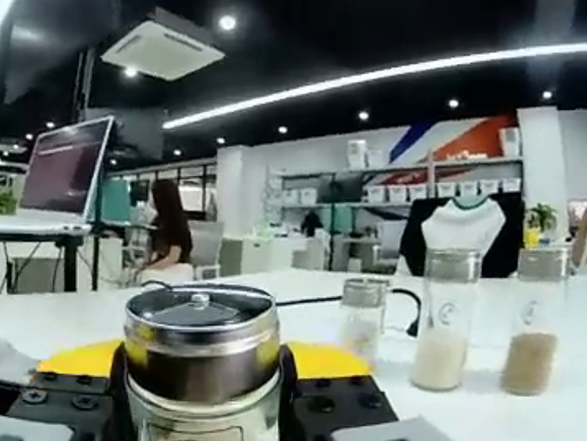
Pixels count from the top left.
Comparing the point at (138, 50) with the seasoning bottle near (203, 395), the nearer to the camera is the seasoning bottle near (203, 395).
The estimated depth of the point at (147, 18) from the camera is 239cm.
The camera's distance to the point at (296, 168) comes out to 572cm.
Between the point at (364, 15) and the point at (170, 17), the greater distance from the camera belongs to the point at (364, 15).
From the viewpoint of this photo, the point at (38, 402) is 5cm away.
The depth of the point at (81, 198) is 60cm.
